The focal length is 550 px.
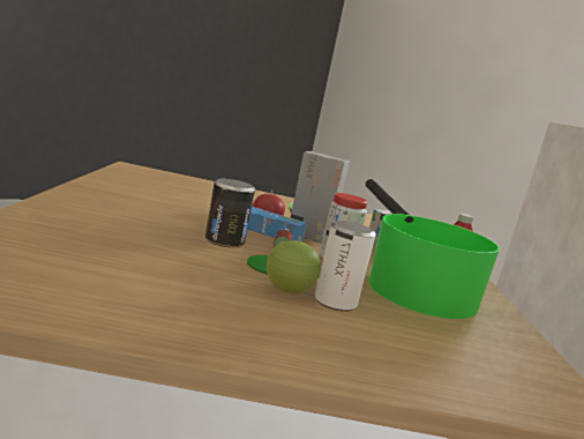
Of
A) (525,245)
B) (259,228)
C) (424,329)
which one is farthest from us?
(525,245)

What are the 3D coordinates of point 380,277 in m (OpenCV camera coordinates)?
(0.147, 0.097, 0.906)

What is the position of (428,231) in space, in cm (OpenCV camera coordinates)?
(25.7, 2.3, 102.6)

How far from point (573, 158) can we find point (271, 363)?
1.028 m

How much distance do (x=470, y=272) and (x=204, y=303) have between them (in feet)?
1.345

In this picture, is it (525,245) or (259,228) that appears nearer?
(259,228)

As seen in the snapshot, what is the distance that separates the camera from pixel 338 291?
0.790 meters

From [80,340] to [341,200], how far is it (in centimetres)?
54.1

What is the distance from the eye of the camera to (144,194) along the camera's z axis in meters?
1.227

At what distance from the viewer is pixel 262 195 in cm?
117.7

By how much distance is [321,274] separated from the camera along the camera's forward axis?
0.809 m

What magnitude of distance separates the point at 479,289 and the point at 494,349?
0.119 metres

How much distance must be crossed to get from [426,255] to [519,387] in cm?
24.0

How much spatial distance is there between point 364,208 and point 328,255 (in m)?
0.232

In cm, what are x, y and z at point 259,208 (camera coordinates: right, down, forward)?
(-6.9, -2.3, 116.4)

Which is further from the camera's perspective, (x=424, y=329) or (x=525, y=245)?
(x=525, y=245)

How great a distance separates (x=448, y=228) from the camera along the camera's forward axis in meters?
1.015

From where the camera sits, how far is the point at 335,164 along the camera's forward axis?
3.610 feet

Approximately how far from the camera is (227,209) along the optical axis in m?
0.962

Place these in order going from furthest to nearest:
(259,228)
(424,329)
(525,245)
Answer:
(525,245) → (259,228) → (424,329)

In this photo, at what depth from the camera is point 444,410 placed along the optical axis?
58.7 cm

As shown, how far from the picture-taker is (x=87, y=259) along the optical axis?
0.799 meters
